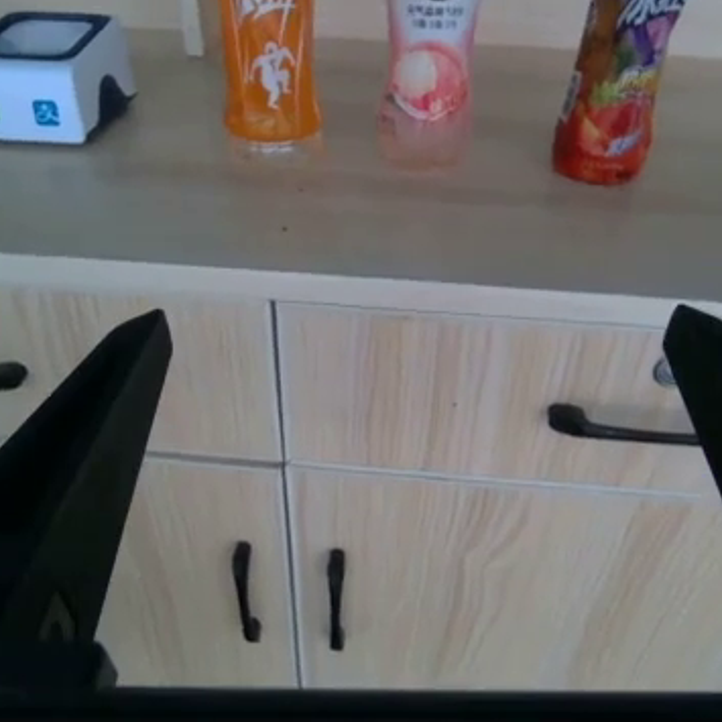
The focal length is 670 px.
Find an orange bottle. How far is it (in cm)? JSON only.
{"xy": [275, 114], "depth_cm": 44.4}
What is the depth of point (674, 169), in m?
0.469
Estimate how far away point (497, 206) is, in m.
0.417
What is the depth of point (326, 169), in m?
0.444
